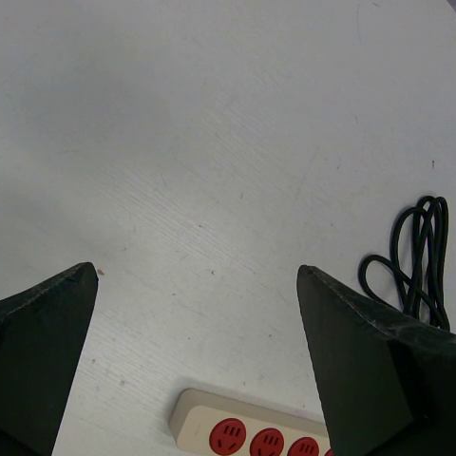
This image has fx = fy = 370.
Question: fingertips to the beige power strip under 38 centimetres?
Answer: Yep.

